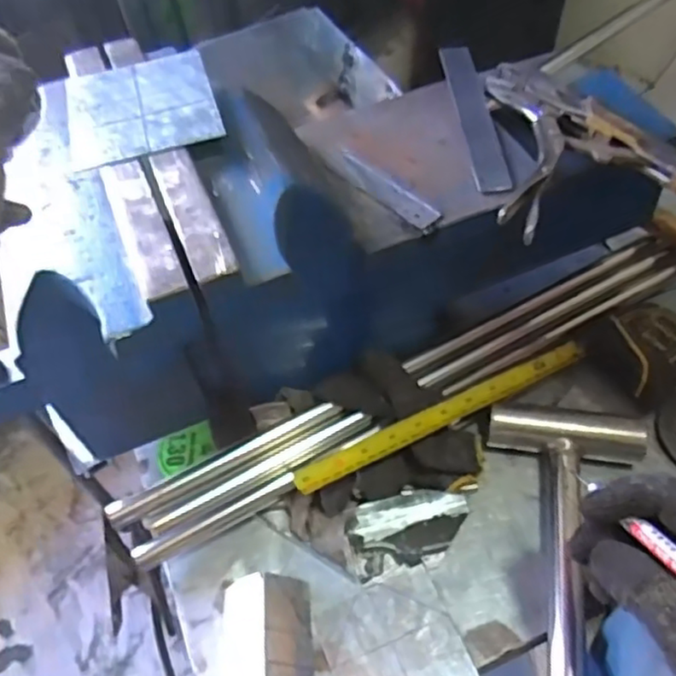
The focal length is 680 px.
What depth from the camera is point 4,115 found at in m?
0.278

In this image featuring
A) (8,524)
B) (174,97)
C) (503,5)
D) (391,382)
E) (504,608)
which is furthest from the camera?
(503,5)

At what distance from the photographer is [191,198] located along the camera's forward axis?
0.386m

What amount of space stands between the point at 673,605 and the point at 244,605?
0.933ft

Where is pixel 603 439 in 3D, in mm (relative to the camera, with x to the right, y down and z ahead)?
(206, 79, 530)

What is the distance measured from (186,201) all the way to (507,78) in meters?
0.321

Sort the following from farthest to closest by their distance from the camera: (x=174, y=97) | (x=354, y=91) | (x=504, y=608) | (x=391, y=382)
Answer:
(x=354, y=91), (x=391, y=382), (x=504, y=608), (x=174, y=97)

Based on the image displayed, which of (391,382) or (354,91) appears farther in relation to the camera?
(354,91)

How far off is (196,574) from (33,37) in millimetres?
869

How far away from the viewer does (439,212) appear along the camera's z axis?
1.543 ft

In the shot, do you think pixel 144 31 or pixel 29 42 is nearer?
pixel 29 42

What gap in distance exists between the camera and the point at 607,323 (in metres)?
0.588

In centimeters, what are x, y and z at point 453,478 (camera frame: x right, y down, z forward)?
(9.0, 11.0, 53.1)

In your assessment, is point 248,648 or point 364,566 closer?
point 248,648

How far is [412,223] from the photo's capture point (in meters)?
0.469

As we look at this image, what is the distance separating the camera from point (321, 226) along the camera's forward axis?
44.6cm

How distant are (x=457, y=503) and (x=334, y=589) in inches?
4.60

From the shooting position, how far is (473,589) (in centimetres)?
50.2

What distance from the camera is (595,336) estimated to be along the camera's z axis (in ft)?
1.941

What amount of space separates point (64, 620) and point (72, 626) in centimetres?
1.8

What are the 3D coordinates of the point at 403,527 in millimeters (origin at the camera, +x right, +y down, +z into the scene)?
(51, 148, 530)

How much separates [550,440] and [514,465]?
0.038 metres

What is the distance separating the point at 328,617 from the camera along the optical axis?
0.497 meters
